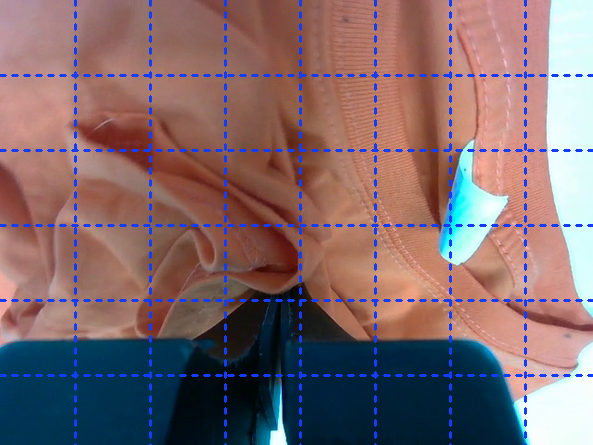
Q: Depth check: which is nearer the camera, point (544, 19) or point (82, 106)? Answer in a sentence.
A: Of the two, point (544, 19) and point (82, 106), the one nearest the camera is point (544, 19).
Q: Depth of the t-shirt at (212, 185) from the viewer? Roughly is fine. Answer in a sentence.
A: The t-shirt at (212, 185) lies at roughly 5 in from the camera.
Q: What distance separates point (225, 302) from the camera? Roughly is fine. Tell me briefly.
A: The distance from the camera to point (225, 302) is 5 in.
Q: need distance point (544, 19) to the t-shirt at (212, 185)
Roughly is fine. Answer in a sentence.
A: Going straight from point (544, 19) to the t-shirt at (212, 185) covers 4 in.
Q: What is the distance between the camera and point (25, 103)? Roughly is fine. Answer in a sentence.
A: The estimated depth of point (25, 103) from the camera is 5 in.
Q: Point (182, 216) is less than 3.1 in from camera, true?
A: no
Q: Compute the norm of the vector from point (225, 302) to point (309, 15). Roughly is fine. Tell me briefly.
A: The distance of point (225, 302) from point (309, 15) is about 4 in.
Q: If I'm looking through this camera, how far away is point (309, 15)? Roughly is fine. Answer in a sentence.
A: The distance between the camera and point (309, 15) comes out to 4 in.
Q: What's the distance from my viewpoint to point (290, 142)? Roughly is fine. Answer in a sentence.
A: The estimated depth of point (290, 142) from the camera is 5 in.
